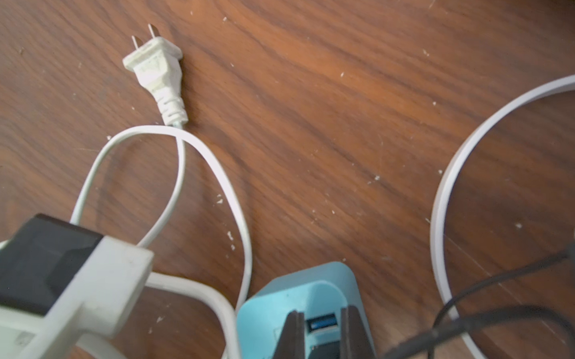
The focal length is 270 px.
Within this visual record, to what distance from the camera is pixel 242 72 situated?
0.157 metres

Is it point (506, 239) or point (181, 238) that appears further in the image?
point (181, 238)

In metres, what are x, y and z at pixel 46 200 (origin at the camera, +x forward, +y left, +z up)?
(0.196, 0.164, -0.013)

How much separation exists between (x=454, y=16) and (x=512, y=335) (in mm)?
137

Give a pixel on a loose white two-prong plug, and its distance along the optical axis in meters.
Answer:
[156, 68], 0.155 meters

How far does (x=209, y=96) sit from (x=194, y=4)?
5.9 cm

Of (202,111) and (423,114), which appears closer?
(423,114)

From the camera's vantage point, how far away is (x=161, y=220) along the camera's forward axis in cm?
16.3

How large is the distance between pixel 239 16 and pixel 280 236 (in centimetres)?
12.3

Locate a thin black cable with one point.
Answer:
(499,320)

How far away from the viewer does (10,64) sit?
0.219 metres

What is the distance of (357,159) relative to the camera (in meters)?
0.134

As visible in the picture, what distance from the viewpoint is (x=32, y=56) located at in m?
0.211

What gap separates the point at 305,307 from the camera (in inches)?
3.73

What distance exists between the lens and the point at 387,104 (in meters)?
0.131

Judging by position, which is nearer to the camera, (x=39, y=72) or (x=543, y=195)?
(x=543, y=195)

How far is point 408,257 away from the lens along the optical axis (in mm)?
124

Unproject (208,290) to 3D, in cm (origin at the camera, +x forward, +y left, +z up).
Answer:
(14.3, 4.0, -5.3)

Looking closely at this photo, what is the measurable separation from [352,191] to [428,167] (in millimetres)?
38
